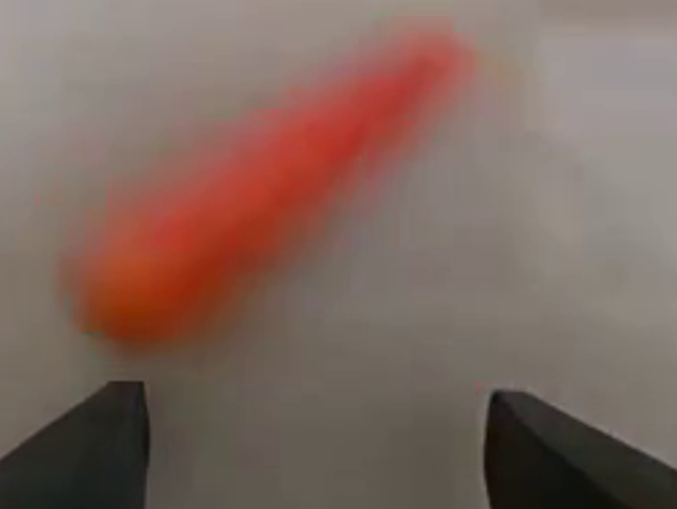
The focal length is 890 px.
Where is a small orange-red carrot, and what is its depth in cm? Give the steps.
Location: (265, 191)
Endpoints: (77, 306), (462, 86)
Apparent size = √((462 - 77)² + (306 - 86)²) = 443 px
True size ≈ 5.5 cm
Distance from the camera = focal length · true size / apparent size = 890 · 5.5 / 443 = 11.0 cm
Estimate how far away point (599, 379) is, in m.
0.118
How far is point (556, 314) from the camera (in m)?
0.116
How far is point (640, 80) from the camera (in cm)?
11.3
